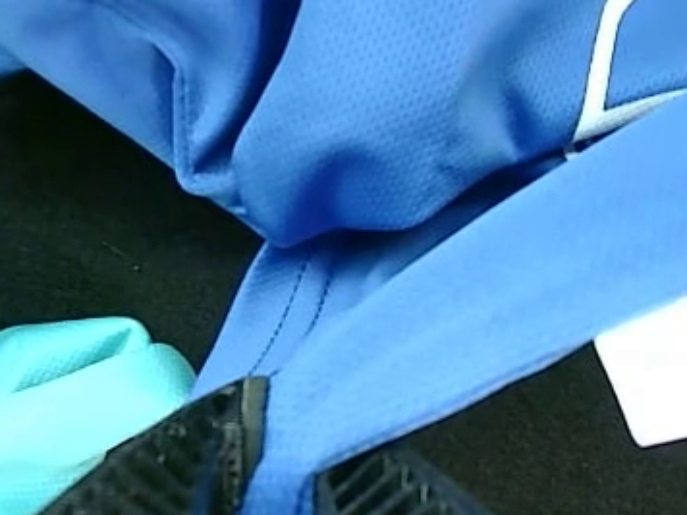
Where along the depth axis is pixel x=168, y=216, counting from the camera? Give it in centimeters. 22 centimeters
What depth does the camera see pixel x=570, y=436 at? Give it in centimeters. 22 centimeters
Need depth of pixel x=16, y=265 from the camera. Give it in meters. 0.23 meters
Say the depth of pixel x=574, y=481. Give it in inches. 9 inches
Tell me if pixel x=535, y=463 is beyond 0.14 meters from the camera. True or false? True
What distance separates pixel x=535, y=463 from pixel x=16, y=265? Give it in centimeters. 15 centimeters
